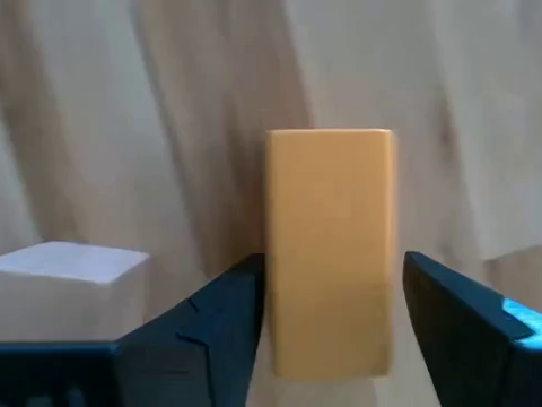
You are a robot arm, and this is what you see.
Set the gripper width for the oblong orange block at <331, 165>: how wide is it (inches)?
Something like 1.2 inches.
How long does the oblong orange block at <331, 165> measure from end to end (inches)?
About 2.3 inches.
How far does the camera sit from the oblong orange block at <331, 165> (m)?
Maybe 0.085 metres.
